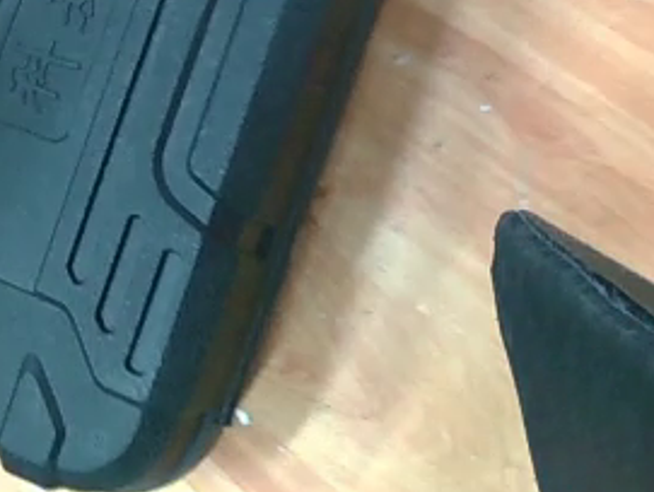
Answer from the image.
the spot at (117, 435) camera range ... 0.236 meters
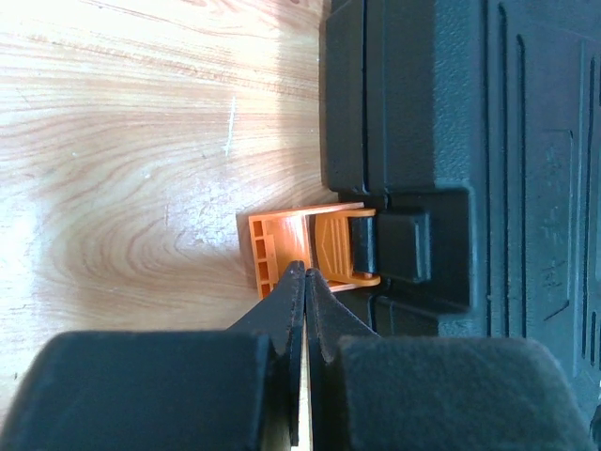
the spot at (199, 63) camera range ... 0.134 meters
